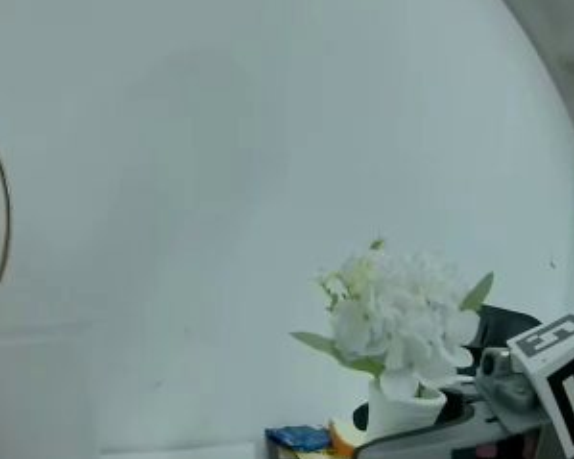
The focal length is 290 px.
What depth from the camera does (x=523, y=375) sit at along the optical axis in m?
0.14

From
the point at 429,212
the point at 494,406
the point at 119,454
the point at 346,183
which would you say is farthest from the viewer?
the point at 429,212

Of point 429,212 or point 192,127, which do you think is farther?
point 429,212

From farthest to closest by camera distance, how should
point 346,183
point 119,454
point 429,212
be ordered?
point 429,212, point 346,183, point 119,454

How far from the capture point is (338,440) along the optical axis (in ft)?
1.19

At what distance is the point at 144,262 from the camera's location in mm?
398

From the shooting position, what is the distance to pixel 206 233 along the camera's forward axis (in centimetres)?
43.9

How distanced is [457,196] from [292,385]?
2.076ft

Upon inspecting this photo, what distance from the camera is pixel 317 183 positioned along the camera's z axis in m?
0.53

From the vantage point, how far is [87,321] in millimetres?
354

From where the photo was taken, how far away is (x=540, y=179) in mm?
1022

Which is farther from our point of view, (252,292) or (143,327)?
(252,292)

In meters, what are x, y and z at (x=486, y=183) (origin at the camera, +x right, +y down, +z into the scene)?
(0.589, -0.180, 0.786)

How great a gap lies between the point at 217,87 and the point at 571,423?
0.57 m

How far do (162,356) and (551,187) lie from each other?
1.65 m

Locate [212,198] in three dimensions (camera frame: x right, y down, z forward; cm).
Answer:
(-10.9, -4.7, 44.9)

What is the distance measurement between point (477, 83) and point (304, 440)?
1.09 m

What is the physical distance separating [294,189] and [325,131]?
12.9 cm

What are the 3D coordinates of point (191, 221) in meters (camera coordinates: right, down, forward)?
(-0.136, -0.014, 0.432)

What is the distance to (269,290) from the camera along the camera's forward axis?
1.529ft

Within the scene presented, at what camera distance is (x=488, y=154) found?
0.81 meters

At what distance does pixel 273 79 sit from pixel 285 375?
50.3cm

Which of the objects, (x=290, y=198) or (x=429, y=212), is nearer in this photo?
(x=290, y=198)
